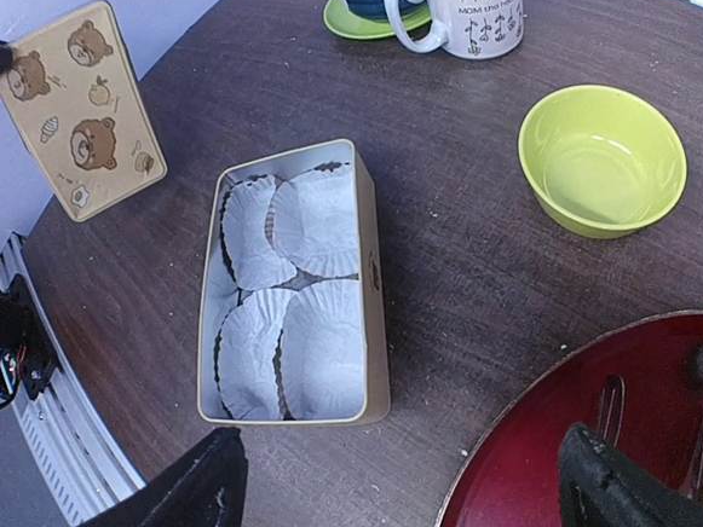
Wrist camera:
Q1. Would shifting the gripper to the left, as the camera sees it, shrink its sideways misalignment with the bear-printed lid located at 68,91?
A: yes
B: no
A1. A

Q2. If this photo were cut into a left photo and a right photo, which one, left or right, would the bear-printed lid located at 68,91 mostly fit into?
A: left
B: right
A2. A

